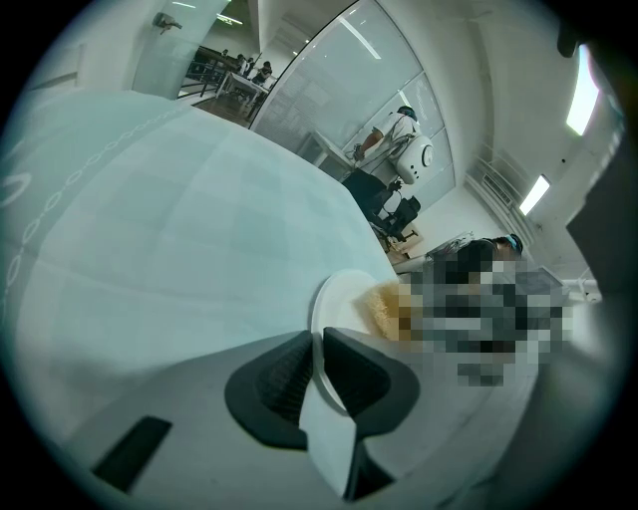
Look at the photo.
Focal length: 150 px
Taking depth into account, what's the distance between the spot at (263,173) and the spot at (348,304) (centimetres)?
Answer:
19.9
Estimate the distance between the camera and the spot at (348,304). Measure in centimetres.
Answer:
15.4
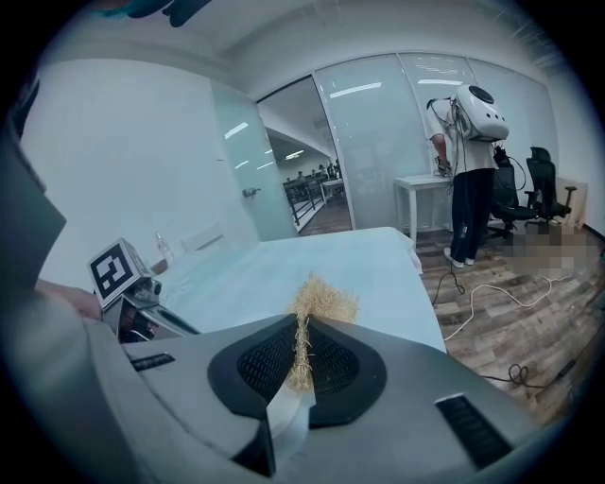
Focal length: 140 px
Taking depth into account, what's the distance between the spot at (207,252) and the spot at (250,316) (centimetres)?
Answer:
54.4
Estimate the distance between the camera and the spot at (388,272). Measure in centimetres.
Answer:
21.0
